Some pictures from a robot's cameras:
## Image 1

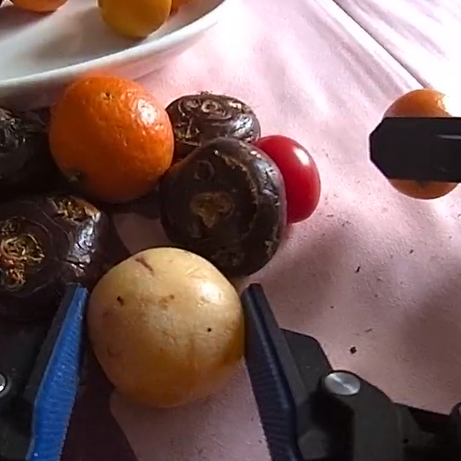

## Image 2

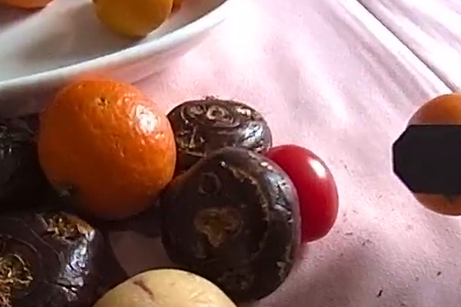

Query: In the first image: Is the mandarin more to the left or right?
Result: left
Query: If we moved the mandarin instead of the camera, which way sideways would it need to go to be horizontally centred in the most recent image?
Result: right
